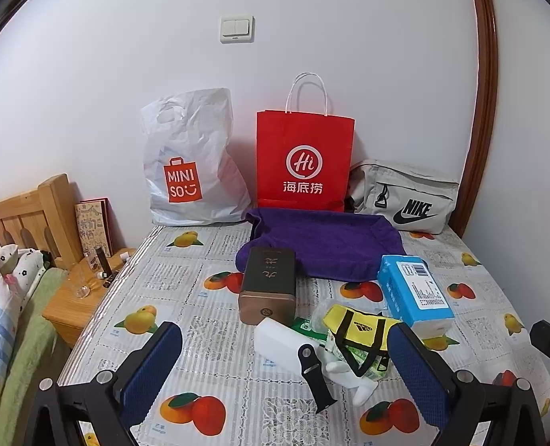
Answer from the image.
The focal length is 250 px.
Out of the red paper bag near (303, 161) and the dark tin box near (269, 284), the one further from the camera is the red paper bag.
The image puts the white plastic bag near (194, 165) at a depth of 49.3 cm.
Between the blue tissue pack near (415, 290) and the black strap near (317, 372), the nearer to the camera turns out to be the black strap.
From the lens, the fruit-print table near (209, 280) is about 42.9 cm away.
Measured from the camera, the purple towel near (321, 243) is 54.6 cm away.
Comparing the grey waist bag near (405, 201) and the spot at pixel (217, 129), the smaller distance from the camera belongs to the spot at pixel (217, 129).
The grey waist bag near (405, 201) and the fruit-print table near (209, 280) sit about 51.8 cm from each other.
